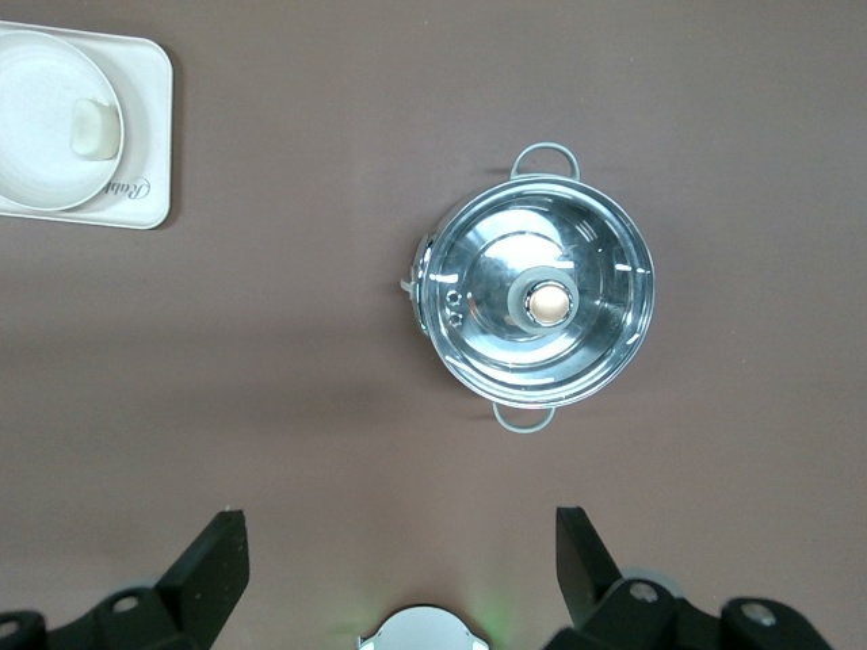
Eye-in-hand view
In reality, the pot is 24.6cm wide.
